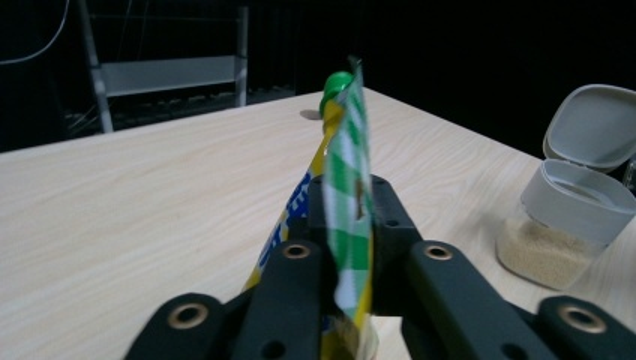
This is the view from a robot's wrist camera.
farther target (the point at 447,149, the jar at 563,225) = The point at 447,149
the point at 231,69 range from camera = 193.1 cm
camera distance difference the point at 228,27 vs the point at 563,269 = 149.6 cm
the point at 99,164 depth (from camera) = 37.9 cm
